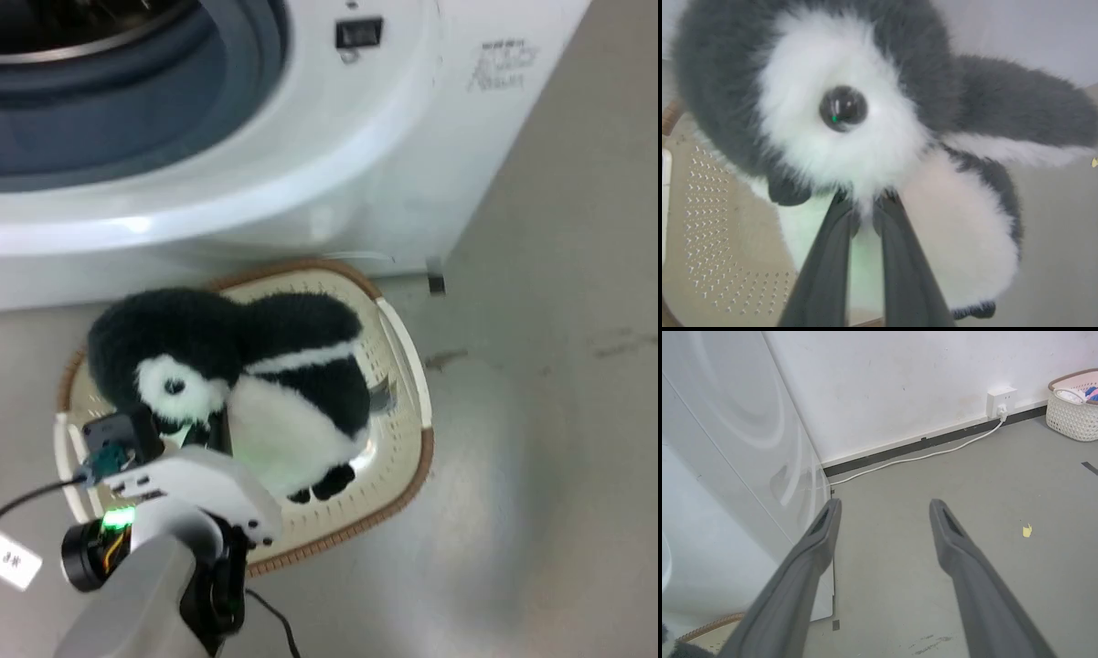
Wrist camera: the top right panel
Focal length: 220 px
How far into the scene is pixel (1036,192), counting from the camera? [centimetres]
51 cm
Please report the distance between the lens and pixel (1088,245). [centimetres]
54 cm
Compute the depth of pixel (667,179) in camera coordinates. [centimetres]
18 cm
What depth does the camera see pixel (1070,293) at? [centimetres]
48 cm
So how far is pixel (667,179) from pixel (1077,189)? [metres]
0.78 m
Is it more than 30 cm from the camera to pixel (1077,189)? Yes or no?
Yes
